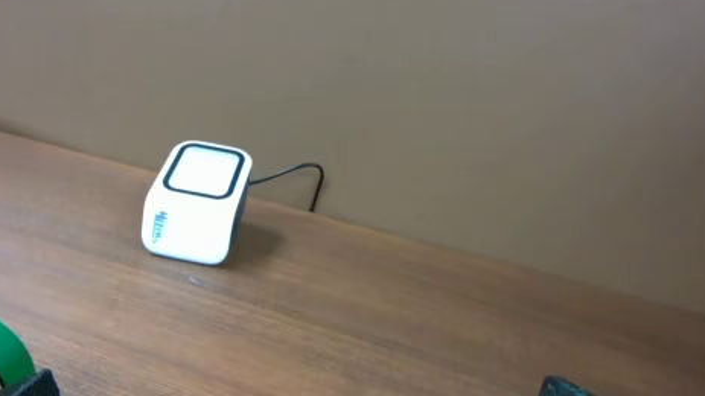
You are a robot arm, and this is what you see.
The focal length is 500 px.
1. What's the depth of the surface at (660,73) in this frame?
I'd say 0.541 m.
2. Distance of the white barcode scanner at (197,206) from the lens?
The camera is 0.466 m from the white barcode scanner at (197,206).
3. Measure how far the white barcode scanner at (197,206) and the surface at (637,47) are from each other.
About 0.468 m.
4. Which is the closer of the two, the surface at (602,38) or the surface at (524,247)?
The surface at (602,38) is in front.
